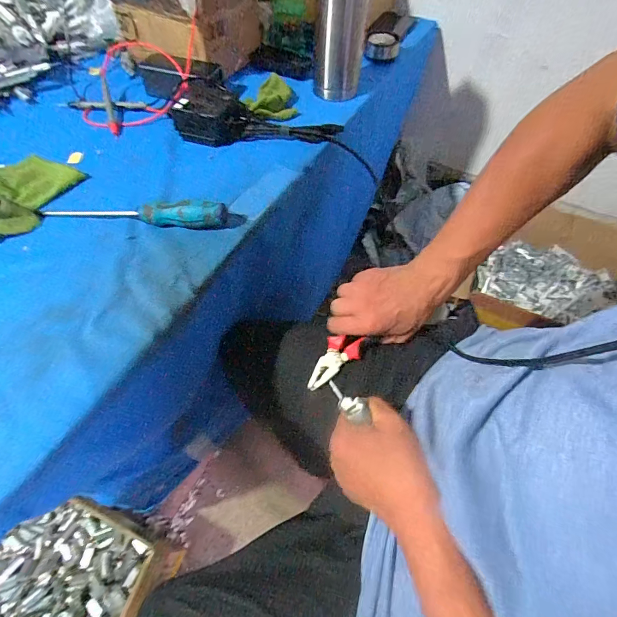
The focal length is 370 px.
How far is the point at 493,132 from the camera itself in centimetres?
94.6

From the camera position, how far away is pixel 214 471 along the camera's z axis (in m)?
0.874

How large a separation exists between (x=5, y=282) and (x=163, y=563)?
573 mm

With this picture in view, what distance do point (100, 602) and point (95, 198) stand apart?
0.744m

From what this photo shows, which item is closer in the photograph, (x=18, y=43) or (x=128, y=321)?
(x=128, y=321)

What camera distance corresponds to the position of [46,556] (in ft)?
2.427

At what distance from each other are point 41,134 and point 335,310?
0.527m

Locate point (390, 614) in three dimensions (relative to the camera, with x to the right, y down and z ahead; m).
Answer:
(0.069, 0.255, 0.308)

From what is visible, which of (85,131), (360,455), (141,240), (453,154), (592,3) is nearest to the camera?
(360,455)

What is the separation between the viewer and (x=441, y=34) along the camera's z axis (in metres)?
0.843

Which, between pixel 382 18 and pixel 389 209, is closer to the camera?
pixel 382 18

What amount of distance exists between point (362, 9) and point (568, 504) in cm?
63.2

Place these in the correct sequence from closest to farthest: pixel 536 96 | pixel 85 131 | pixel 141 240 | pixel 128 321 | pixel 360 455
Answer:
pixel 360 455 → pixel 128 321 → pixel 141 240 → pixel 85 131 → pixel 536 96

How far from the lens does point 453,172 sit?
40.72 inches

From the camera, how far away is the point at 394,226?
1.059m

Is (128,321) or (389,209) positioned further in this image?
(389,209)

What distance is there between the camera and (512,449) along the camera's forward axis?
10.18 inches

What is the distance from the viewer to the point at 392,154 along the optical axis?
95.2 cm

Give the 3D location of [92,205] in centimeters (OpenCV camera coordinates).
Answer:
(-27.3, -13.0, 46.7)

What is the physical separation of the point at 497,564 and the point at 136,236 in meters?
0.456

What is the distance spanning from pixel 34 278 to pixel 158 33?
480 mm

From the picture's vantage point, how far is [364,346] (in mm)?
475

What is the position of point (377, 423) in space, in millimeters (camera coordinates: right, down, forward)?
(59, 98, 314)
